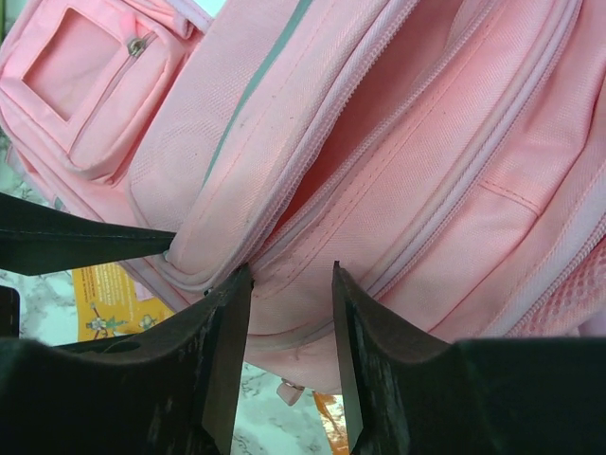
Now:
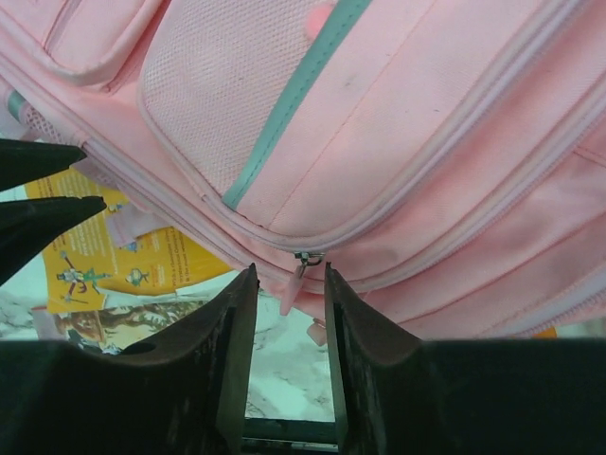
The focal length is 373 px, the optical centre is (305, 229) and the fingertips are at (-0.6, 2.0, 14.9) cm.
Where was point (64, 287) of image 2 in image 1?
[91, 334]
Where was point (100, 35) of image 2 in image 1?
[103, 141]
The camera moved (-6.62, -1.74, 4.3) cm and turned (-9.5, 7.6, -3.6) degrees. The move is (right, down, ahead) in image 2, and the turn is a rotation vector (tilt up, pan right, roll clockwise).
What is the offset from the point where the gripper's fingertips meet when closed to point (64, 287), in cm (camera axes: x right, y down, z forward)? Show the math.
In image 1: (91, 334)
Lens distortion: small
With the camera's turn undone = (91, 334) rotated by (9.5, -7.6, 3.6) degrees = (23, 260)
Shift in x = 23 - 64 = -41 px
Pixels from centre = 23 - 305 = -282 px
Depth = (focal length * move right - pixels from centre * move ahead) / shift = (373 * (-6.62) - (-282) * 4.3) / (-41) = (-2469.26 - (-1212.6)) / (-41) = -1256.66 / (-41) = 30.7 cm
Right of the camera: about -20.1 cm
Down from the camera: about 4.8 cm
Offset = (right, down, depth) - fingertips = (-20.1, 4.8, 30.7) - (-0.6, 2.0, 14.9) = (-19.5, 2.8, 15.8) cm
Between the fingers? no
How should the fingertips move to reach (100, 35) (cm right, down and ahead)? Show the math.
In image 1: (103, 141)
Lens distortion: small
With the camera's turn undone = (103, 141) rotated by (9.5, -7.6, 3.6) degrees = (27, 44)
Shift in x = 27 - 100 = -73 px
Pixels from centre = 27 - 305 = -278 px
Depth = (focal length * move right - pixels from centre * move ahead) / shift = (373 * (-6.62) - (-278) * 4.3) / (-73) = (-2469.26 - (-1195.4)) / (-73) = -1273.86 / (-73) = 17.5 cm
Right of the camera: about -9.8 cm
Down from the camera: about -9.3 cm
Offset = (right, down, depth) - fingertips = (-9.8, -9.3, 17.5) - (-0.6, 2.0, 14.9) = (-9.2, -11.3, 2.6) cm
Between the fingers? no
